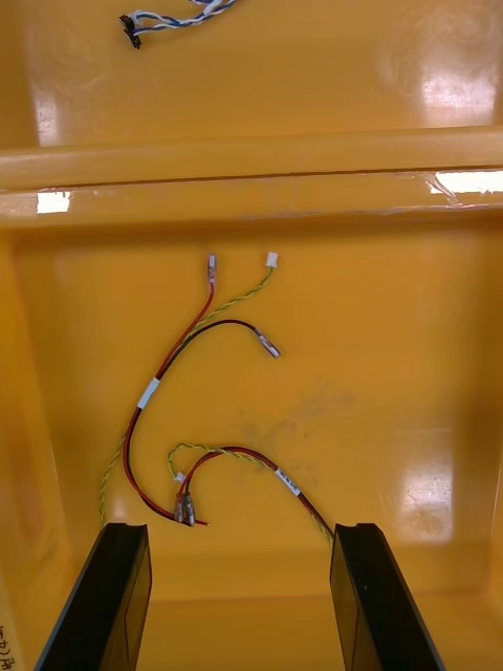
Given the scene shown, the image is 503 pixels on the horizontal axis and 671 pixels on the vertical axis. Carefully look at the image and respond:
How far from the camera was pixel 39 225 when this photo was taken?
174 mm

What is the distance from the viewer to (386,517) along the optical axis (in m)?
0.285

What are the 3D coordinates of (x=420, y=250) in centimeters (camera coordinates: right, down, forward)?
(10.3, -4.9, 23.9)

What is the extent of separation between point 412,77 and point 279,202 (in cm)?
12.0

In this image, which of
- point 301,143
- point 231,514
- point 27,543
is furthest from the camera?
point 231,514

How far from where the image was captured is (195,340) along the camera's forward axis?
9.91 inches

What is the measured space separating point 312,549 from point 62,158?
11.19 inches

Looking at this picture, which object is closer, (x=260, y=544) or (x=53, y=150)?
(x=53, y=150)

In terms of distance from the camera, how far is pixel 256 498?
11.02 inches

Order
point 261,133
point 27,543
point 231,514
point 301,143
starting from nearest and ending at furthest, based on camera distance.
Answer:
point 301,143
point 261,133
point 27,543
point 231,514

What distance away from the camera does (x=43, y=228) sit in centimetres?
17.8

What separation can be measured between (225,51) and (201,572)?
330 mm

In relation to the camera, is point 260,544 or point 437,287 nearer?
point 437,287

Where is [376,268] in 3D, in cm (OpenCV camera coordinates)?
(7.8, -3.9, 24.2)

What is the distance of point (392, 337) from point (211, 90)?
173mm

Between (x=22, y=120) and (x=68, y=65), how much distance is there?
3.8cm

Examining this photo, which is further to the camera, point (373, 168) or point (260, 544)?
point (260, 544)

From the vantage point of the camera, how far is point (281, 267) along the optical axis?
24.1cm

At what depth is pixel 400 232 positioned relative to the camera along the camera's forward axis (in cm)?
23.7

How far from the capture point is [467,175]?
0.168m

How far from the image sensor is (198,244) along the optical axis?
0.238 meters

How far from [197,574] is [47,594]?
9.9cm

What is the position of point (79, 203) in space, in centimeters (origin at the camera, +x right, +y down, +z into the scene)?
(-6.8, -5.4, 17.1)
